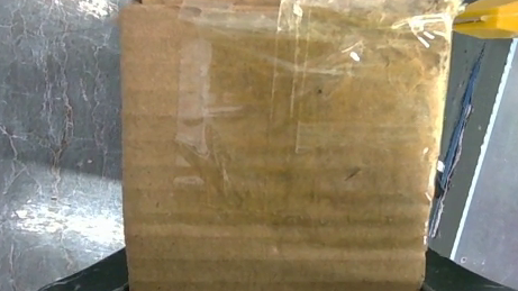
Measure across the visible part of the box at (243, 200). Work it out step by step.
Actual span: about 5.2 cm
Edge pixels: (125, 200), (430, 200)
Span in the image = 430 - 125 = 305 px
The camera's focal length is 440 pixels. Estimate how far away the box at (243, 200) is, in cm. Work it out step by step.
Distance from the camera = focal length * actual span / span in the image = 440 * 5.2 / 305 = 7.5 cm
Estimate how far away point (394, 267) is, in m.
0.075
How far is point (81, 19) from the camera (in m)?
0.186
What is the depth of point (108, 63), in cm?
19.7
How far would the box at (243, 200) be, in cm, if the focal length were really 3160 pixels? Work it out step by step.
Distance from the camera = focal length * actual span / span in the image = 3160 * 5.2 / 305 = 53.9 cm
